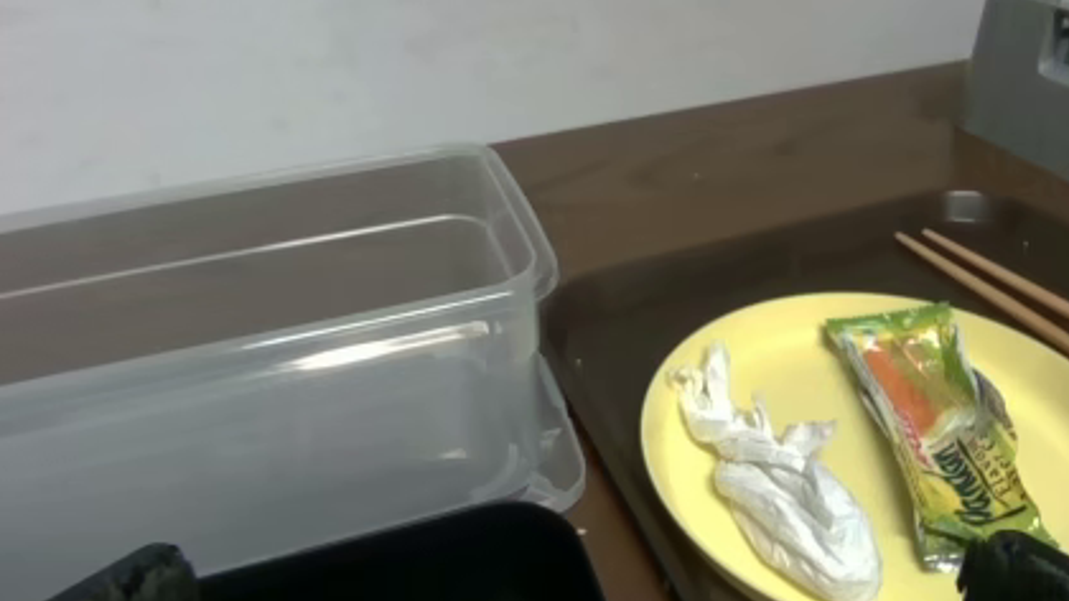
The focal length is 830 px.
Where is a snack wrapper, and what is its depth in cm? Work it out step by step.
Position in the image: (932, 401)
Endpoints: (893, 451), (1004, 406)
Span in pixels = √((1004 − 893)² + (451 − 406)²) = 120 px
True span ≈ 4.8 cm
Depth = focal length × true span / span in pixels = 830 × 4.8 / 120 = 33.2 cm
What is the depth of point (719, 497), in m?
0.313
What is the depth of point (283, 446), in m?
0.269
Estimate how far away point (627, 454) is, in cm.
33.4
